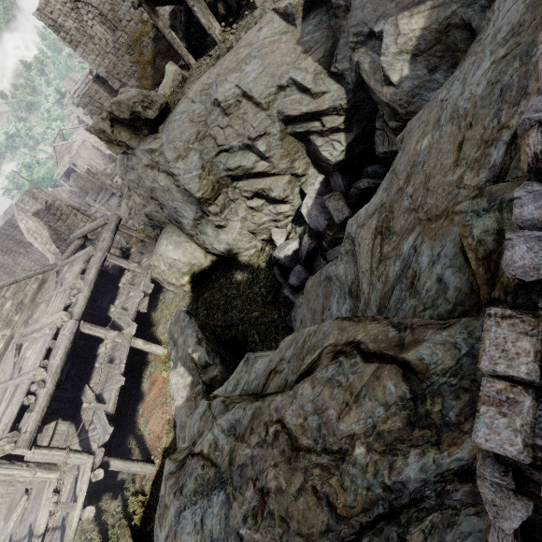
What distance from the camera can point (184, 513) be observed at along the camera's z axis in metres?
2.49

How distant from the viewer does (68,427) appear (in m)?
12.1

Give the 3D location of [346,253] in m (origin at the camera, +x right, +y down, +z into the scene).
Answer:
(1.25, -0.29, 4.96)

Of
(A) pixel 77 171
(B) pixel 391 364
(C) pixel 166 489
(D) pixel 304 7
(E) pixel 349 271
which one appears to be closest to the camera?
(B) pixel 391 364

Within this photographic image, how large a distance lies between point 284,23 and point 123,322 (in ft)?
43.9

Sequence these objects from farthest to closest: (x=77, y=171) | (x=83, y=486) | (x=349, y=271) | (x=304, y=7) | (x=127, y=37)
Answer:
(x=77, y=171), (x=127, y=37), (x=83, y=486), (x=304, y=7), (x=349, y=271)

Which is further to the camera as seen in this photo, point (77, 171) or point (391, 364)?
point (77, 171)

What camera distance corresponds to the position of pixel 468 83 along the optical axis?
330cm

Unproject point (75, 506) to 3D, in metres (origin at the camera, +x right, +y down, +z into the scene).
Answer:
(-6.00, 7.22, 9.41)

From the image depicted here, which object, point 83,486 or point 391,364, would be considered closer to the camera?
point 391,364

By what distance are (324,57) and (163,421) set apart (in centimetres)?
1439

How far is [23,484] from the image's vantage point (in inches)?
459

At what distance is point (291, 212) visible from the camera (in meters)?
11.2

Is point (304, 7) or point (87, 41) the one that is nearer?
point (304, 7)

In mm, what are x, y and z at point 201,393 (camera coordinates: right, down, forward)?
(-1755, 3092, 7656)

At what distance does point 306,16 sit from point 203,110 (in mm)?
4519

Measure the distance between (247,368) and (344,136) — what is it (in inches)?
317

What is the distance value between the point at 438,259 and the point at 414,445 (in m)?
1.77

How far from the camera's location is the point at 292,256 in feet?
33.0

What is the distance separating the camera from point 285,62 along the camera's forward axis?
8999mm

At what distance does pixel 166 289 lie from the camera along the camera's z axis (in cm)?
1725

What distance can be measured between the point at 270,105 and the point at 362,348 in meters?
9.21

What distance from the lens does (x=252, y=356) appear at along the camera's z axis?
354 centimetres
